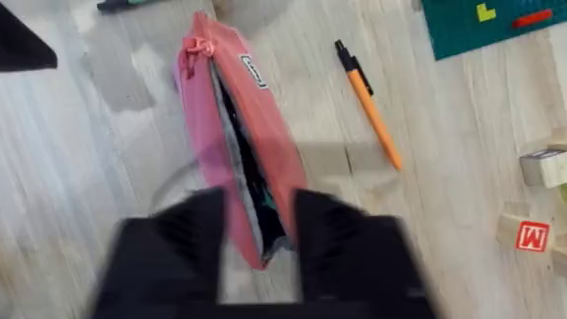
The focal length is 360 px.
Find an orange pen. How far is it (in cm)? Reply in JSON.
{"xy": [369, 103], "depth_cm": 36.4}
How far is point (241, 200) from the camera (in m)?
0.295
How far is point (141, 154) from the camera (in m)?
0.378
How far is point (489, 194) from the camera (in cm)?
38.2
